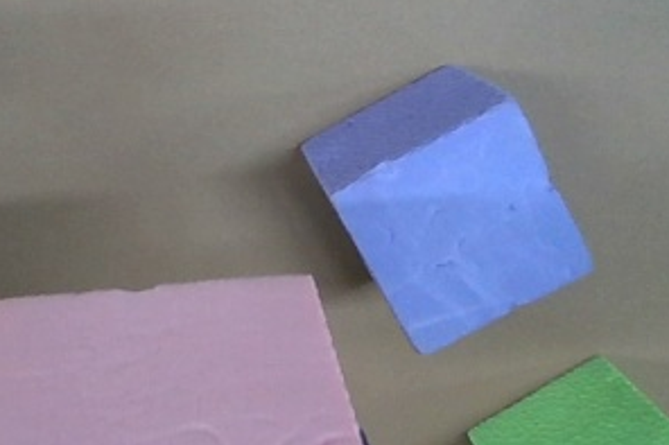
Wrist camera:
1. Horizontally in the photo, is the path from the purple block located at <448, 208> to the pink block located at <138, 421> to the right or to the left?
left
2. In this photo, which way must the pink block located at <138, 421> travel vertically to reach the purple block located at <448, 208>: up or down?
up
3. Is the pink block located at <138, 421> supposed to come closer to the camera or go farther from the camera to get to the purple block located at <448, 208>?
farther
